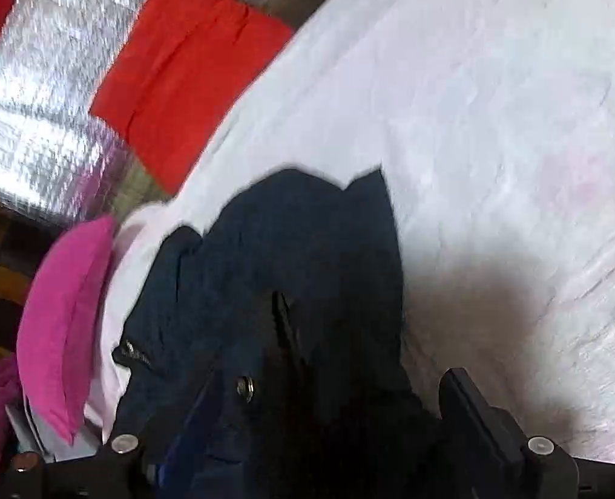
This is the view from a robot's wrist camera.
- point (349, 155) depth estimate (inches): 10
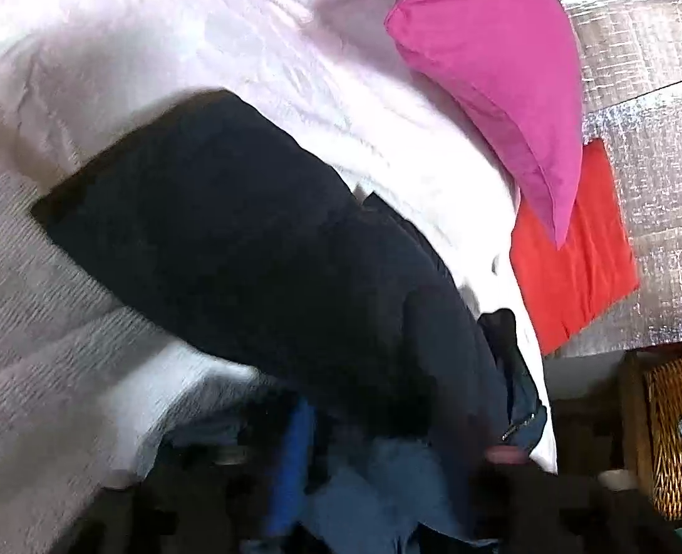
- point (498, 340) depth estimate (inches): 15
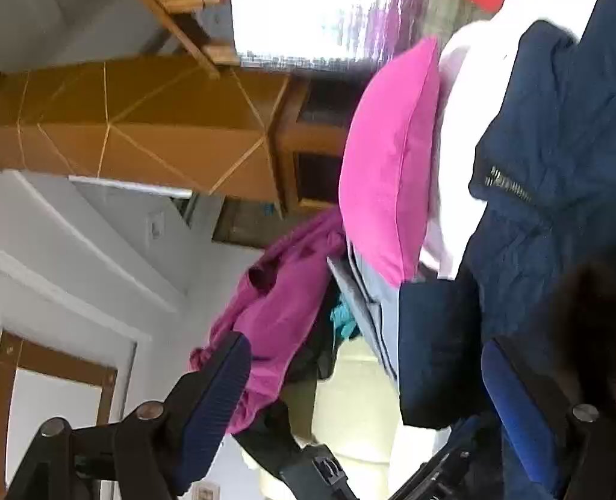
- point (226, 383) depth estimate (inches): 4
